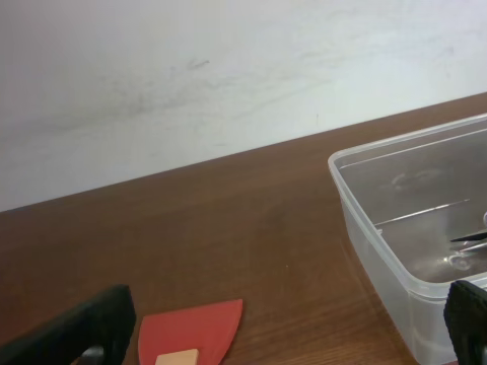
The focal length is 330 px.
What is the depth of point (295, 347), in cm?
26.6
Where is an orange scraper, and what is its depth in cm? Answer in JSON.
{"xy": [197, 329], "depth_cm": 29.0}
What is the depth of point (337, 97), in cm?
61.2
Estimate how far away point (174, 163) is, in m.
0.610
